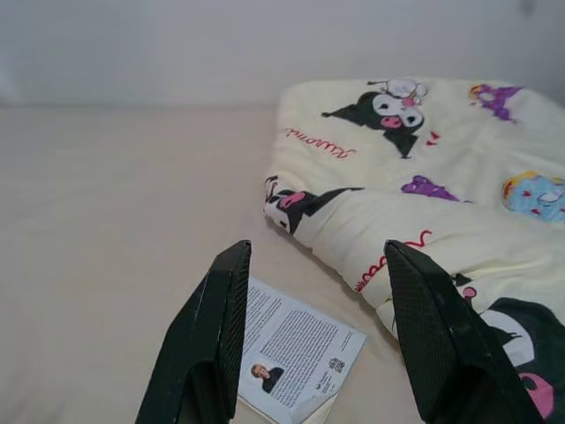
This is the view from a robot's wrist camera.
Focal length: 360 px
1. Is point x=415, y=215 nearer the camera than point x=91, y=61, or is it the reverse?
point x=415, y=215
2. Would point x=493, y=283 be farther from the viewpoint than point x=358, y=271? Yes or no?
no
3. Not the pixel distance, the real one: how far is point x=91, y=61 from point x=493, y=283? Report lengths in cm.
99.2
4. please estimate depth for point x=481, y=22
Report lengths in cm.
79.3
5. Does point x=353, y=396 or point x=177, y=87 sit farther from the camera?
point x=177, y=87
